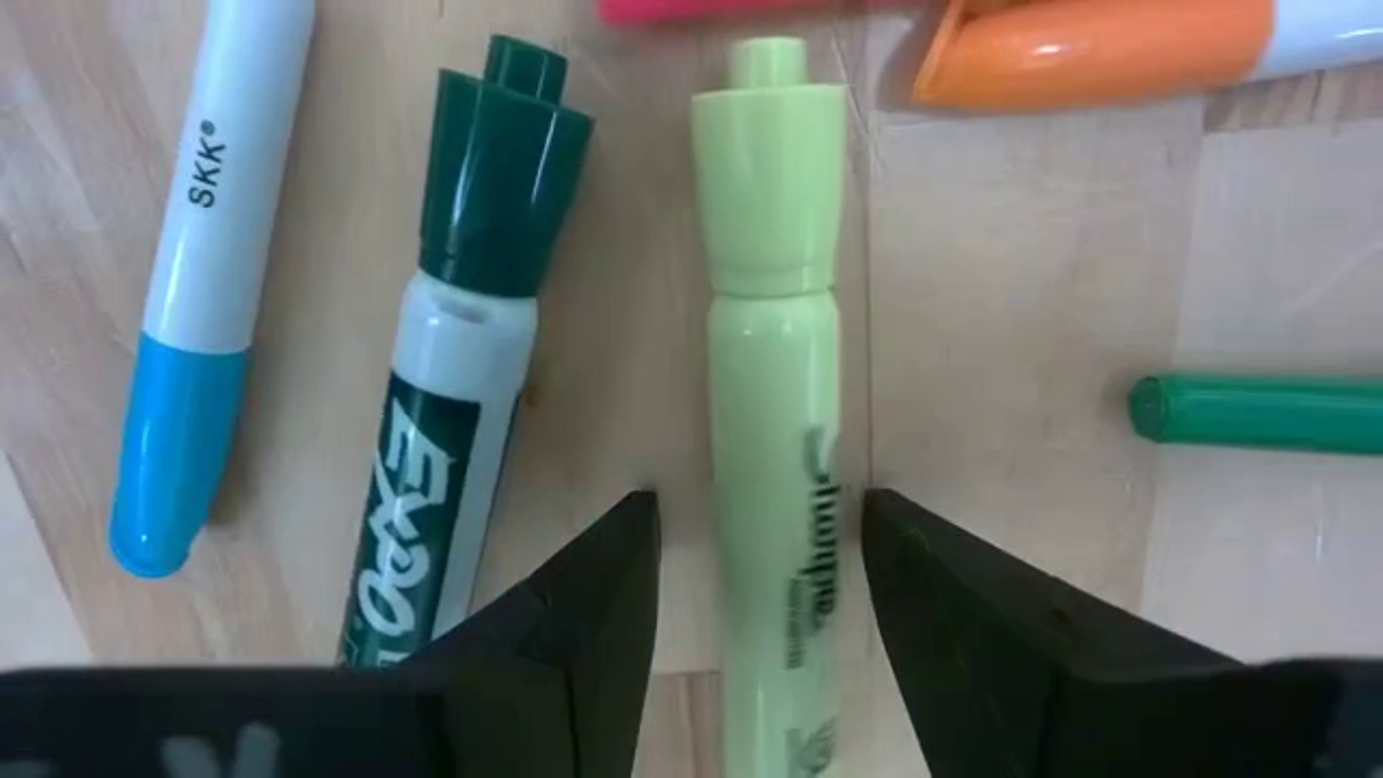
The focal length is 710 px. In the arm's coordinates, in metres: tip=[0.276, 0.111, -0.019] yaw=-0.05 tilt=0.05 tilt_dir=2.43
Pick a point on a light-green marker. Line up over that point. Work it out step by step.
Light-green marker: pixel (770, 122)
Going straight down, the gripper lands at: (761, 513)
Gap right in the image ≈ -0.001 m
Gap up in the image ≈ 0.056 m
Image right, in the arm's axes = (cos(yaw), sin(yaw)) = (cos(-0.05), sin(-0.05)) = (0.999, -0.050)
Image up, in the arm's axes = (-sin(yaw), cos(yaw)) = (0.050, 0.999)
Move = gap right × image right + gap up × image up = -0.001 × (0.999, -0.050) + 0.056 × (0.050, 0.999) = (0.002, 0.056) m
Target = tip + move = (0.276, 0.111) + (0.002, 0.056) = (0.278, 0.167) m
Distance to move = √(0.002² + 0.056²) = 0.056 m
Lined up to begin with (within 0.02 m)? 0.056 ≥ 0.02, so no
